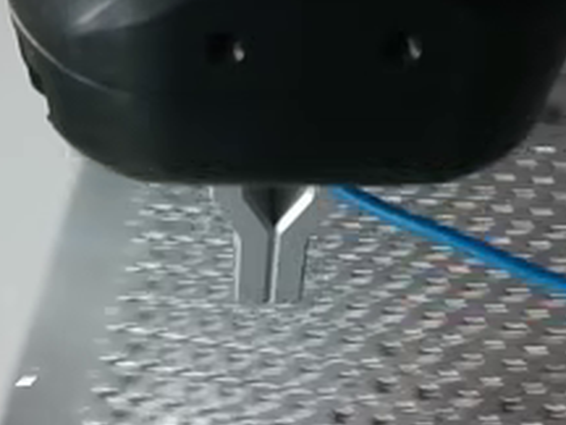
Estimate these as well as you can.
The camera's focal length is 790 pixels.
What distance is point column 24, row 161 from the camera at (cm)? 55.4 cm.
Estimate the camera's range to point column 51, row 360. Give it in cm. 45.4 cm.
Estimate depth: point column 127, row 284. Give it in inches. 18.5 in.
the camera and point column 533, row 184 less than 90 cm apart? Yes.
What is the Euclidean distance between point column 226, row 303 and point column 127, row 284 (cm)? 6.4 cm.
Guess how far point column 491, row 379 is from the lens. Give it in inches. 16.2 in.
